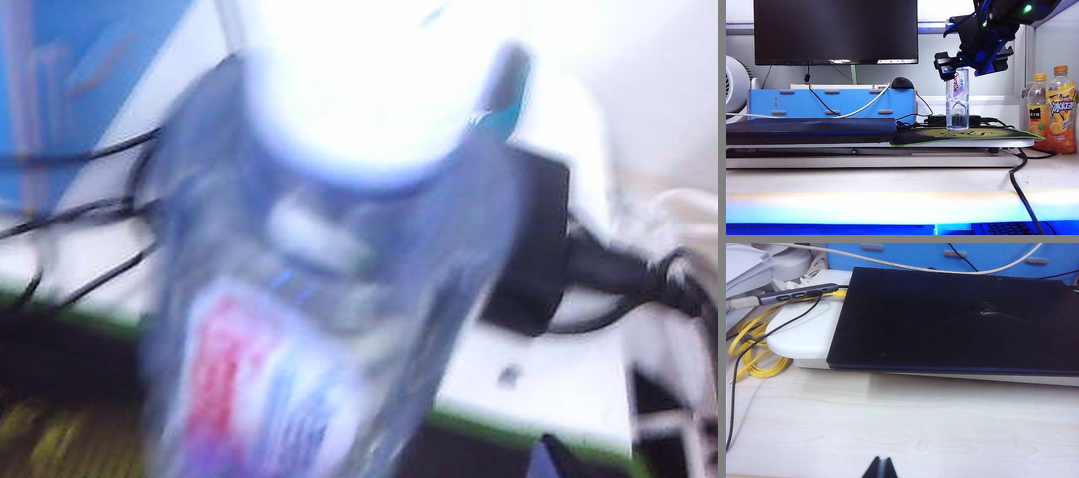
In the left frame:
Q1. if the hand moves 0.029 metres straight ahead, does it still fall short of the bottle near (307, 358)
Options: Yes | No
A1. No

